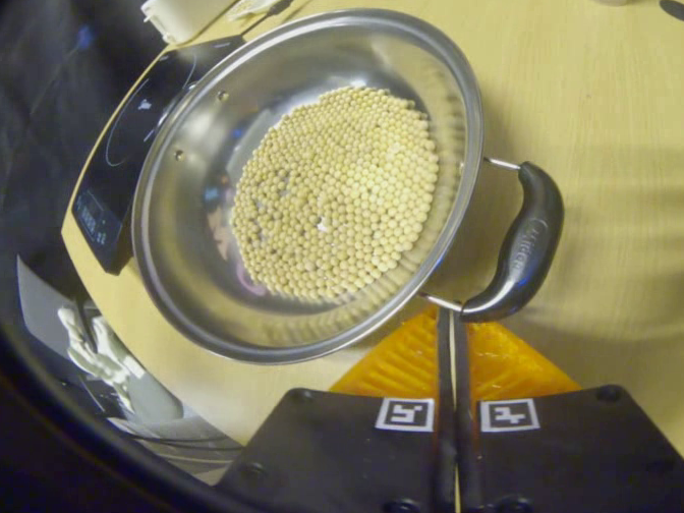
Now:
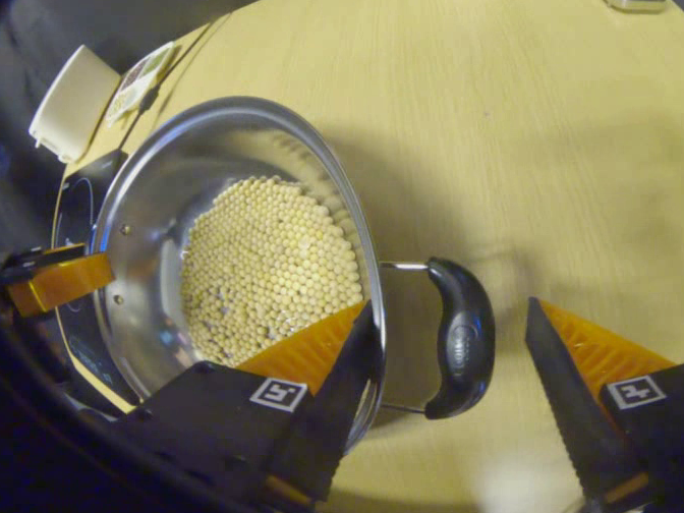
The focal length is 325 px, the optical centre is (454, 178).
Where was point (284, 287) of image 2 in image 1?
[357, 182]
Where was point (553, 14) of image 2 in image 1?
[667, 37]
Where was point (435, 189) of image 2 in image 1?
[526, 140]
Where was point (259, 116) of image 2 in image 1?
[404, 30]
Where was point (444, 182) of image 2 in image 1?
[536, 137]
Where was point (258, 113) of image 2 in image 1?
[404, 28]
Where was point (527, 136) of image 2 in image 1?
[618, 123]
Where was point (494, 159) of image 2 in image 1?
[584, 131]
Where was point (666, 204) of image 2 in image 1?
out of view
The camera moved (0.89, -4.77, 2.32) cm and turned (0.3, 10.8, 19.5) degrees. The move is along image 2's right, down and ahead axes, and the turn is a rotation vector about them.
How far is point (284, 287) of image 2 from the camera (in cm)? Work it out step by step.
Same point in image 1: (357, 182)
Lens distortion: too large to triangulate
Depth by eye ≈ 19.4 cm
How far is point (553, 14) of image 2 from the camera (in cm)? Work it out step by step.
Same point in image 1: (667, 37)
Lens distortion: too large to triangulate
Depth by eye ≈ 28.8 cm
